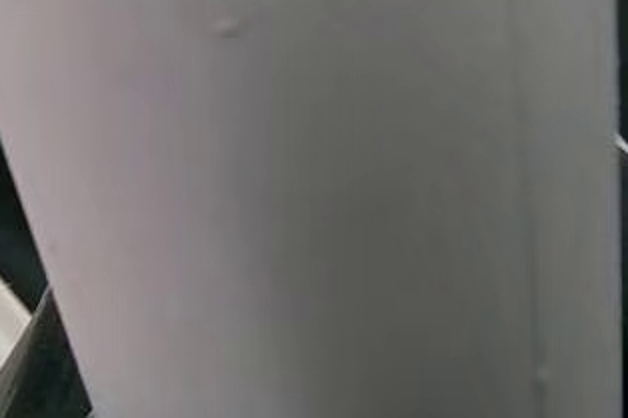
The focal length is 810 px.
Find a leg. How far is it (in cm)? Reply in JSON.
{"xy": [291, 115], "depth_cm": 5.1}
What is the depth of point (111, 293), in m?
0.055
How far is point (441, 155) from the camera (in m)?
0.053
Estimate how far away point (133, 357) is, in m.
0.054
